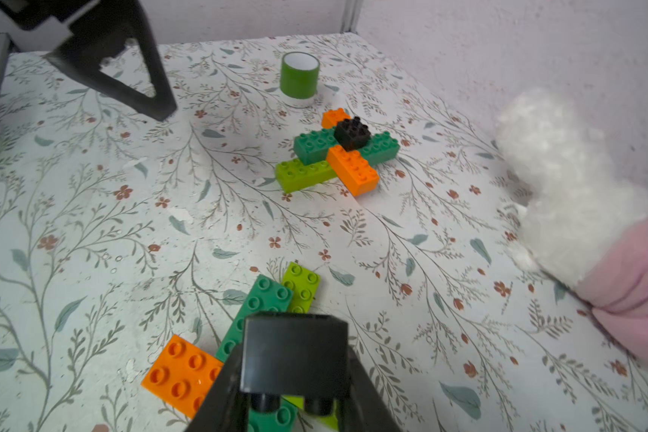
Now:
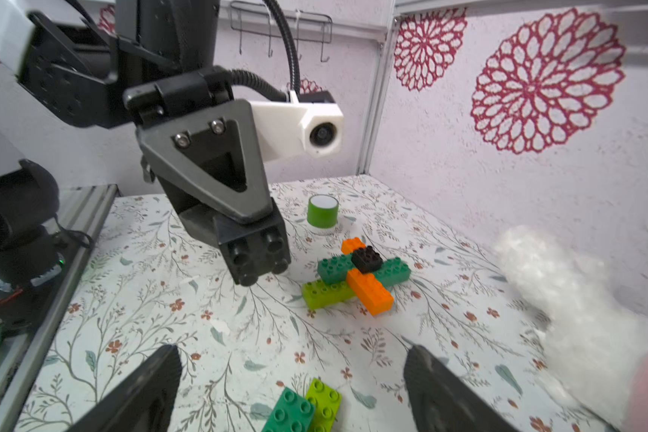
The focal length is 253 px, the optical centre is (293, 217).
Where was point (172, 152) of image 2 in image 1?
moved
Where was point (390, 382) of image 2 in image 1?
[369, 260]
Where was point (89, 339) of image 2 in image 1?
[11, 236]
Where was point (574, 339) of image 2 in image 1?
[561, 212]
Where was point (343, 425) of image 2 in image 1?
[321, 302]
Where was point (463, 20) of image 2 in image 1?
out of view
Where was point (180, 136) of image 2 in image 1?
out of view
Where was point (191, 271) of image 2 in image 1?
[136, 152]
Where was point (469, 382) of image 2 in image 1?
[444, 256]
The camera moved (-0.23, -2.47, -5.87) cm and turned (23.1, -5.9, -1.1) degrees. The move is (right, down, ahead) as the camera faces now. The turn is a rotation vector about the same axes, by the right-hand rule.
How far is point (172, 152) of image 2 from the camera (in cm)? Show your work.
Match in image 1: it moved, so can't triangulate
Depth ~ 12.7 cm
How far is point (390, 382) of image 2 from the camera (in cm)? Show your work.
Match in image 1: (369, 260)
Lens distortion: small, but non-square pixels can throw off triangulation
Depth ~ 28.5 cm
